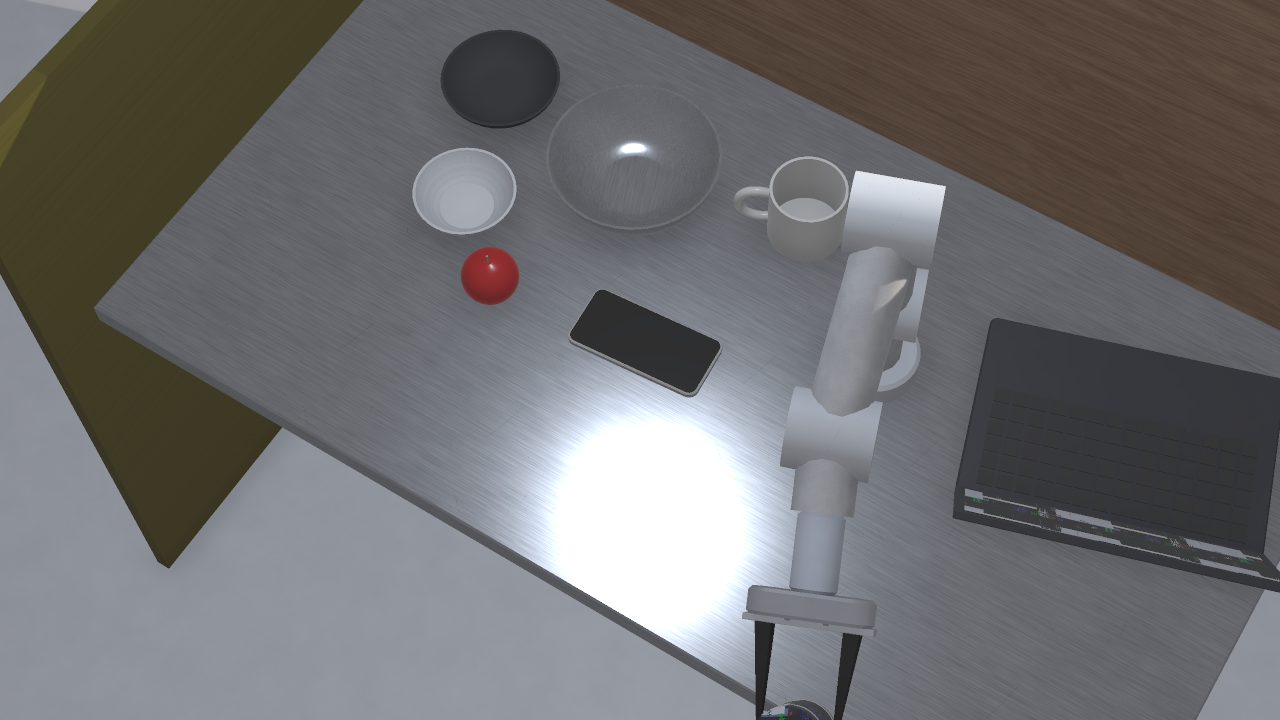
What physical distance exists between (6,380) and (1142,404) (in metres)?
1.736

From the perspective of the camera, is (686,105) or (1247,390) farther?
(686,105)

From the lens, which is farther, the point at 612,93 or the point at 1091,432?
the point at 612,93

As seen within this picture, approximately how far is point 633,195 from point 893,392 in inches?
14.34

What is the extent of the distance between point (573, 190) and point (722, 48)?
2.517 feet

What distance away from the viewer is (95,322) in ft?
7.919

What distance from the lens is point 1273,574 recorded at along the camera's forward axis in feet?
6.114

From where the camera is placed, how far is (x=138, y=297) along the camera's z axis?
7.138 ft

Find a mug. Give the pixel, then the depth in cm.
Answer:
[802, 208], 221.0 cm

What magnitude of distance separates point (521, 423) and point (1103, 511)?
22.95 inches

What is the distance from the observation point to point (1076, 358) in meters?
2.106

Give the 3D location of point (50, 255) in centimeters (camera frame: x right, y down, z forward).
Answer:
(-64.5, -11.4, 226.5)

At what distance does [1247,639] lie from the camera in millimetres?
2818

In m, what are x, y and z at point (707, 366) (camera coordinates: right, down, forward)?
(0.069, 0.007, 2.113)

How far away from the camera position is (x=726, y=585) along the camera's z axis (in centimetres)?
200.4

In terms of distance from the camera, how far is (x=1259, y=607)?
2840 millimetres

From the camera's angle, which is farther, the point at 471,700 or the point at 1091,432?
the point at 471,700

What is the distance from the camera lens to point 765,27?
2.810 metres
